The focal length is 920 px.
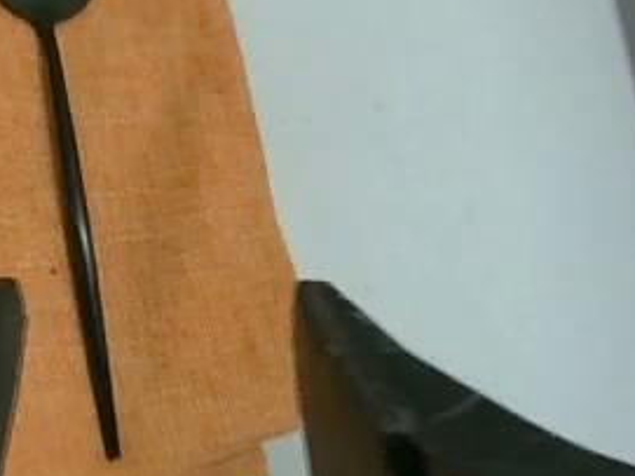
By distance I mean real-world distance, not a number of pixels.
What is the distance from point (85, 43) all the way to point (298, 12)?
0.123m

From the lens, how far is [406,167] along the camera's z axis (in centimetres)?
44.9

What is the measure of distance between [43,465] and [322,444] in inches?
7.40

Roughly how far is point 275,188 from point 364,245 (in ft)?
0.177

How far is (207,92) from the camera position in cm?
35.3

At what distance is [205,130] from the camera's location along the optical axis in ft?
1.140

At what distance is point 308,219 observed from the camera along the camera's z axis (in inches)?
15.80

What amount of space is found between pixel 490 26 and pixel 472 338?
17.7 cm

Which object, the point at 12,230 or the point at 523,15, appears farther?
the point at 523,15

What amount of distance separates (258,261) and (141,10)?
10.7 centimetres

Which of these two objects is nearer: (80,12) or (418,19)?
(80,12)

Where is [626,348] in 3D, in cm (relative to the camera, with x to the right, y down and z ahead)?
(17.1, 6.1, 53.9)

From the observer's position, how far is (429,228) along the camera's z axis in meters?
0.452

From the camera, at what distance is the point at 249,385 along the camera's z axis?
0.331m

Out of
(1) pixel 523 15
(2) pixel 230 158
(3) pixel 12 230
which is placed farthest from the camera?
(1) pixel 523 15

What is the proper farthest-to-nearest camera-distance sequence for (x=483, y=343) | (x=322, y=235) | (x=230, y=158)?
(x=483, y=343)
(x=322, y=235)
(x=230, y=158)

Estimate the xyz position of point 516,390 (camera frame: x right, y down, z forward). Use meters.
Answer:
(0.097, 0.075, 0.470)

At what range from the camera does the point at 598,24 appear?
59.2cm

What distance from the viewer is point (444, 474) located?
0.241ft

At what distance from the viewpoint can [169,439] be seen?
310 mm

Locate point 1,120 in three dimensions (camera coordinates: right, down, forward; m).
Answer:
(-0.108, -0.040, 0.302)

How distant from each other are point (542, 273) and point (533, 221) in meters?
0.028

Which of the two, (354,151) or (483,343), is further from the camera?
(483,343)
